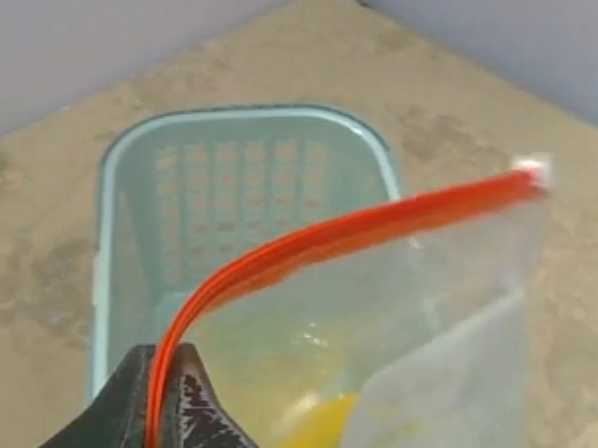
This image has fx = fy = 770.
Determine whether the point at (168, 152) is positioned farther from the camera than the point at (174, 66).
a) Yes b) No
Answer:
b) No
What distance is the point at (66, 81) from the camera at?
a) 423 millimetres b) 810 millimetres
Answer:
b) 810 millimetres
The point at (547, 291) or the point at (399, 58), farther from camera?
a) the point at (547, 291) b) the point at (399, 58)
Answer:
b) the point at (399, 58)
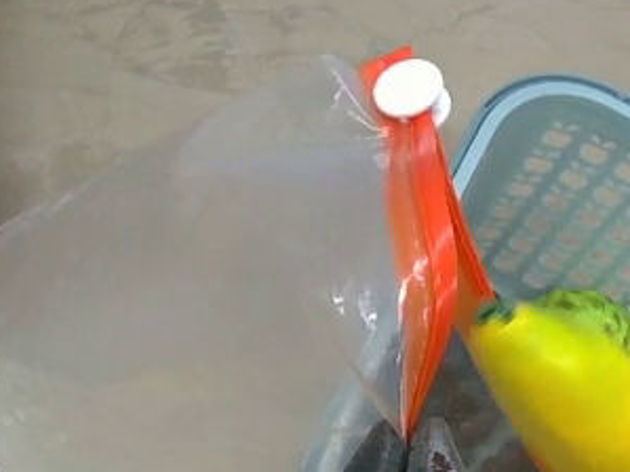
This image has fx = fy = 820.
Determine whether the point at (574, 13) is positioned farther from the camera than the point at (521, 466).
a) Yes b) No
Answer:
a) Yes
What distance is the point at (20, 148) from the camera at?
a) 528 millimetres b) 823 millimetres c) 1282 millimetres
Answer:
a) 528 millimetres
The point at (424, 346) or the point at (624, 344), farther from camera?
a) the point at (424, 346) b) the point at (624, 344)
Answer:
b) the point at (624, 344)
